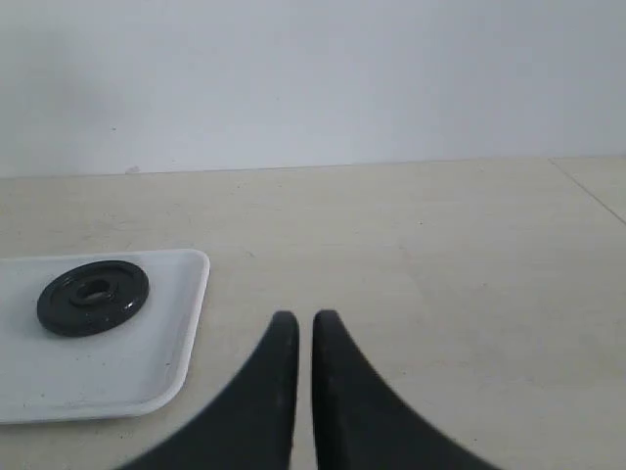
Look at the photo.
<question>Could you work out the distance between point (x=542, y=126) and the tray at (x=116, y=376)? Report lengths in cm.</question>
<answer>58.7 cm</answer>
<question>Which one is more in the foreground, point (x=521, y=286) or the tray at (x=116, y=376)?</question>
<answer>the tray at (x=116, y=376)</answer>
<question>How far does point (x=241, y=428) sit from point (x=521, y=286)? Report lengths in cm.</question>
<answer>41.9 cm</answer>
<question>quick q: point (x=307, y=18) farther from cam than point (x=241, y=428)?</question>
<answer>yep</answer>
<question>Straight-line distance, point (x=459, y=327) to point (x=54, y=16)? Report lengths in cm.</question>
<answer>56.1 cm</answer>
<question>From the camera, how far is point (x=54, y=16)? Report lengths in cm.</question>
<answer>57.1 cm</answer>
